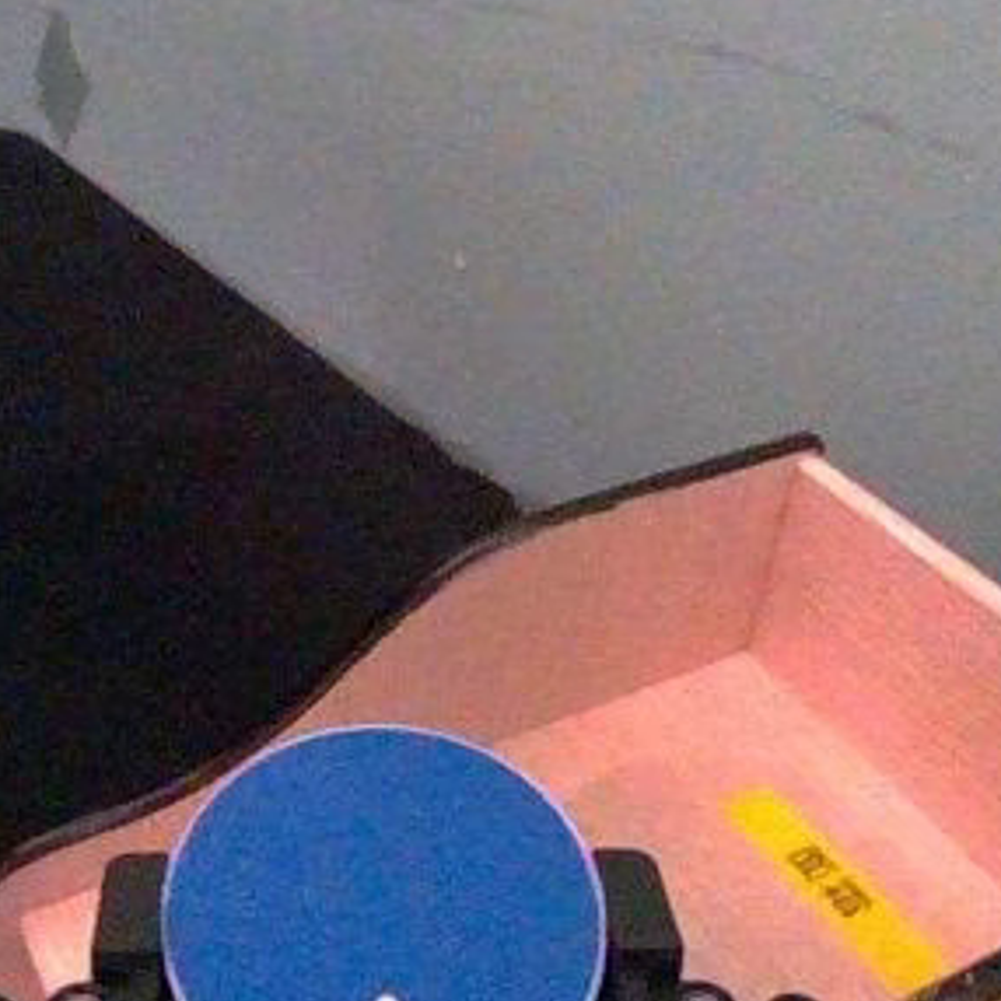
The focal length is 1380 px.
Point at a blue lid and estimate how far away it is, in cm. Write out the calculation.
Pixel: (383, 908)
Opposite edges: (166, 925), (603, 925)
Size in the image = 603 - 166 = 437 px
Actual size ≈ 4.6 cm
Distance from the camera = focal length * actual size / size in the image = 1380 * 4.6 / 437 = 14.5 cm
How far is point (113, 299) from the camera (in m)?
0.633
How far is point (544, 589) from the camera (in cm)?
27.2
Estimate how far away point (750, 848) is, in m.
0.270
